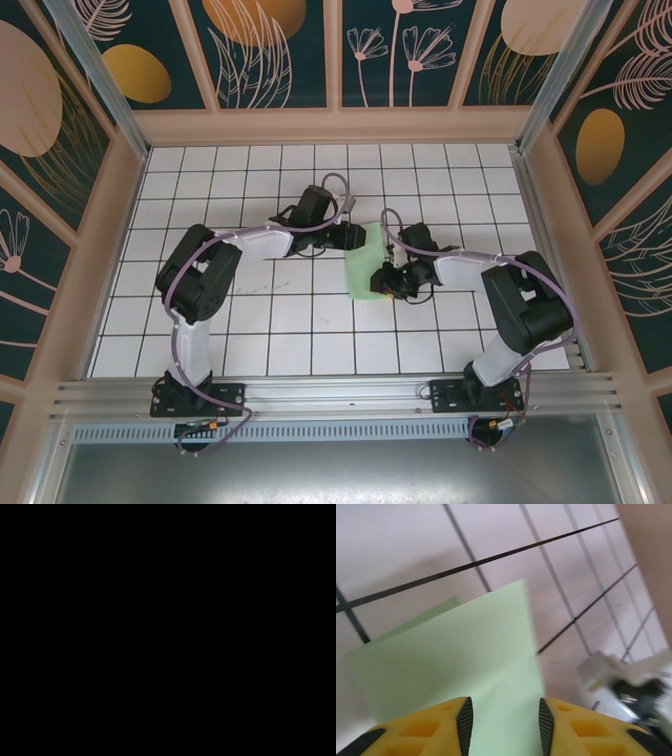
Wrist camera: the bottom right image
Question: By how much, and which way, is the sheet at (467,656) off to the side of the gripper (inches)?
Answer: Something like 1.1 inches left.

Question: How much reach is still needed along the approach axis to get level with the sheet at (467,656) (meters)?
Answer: 0.063 meters more.

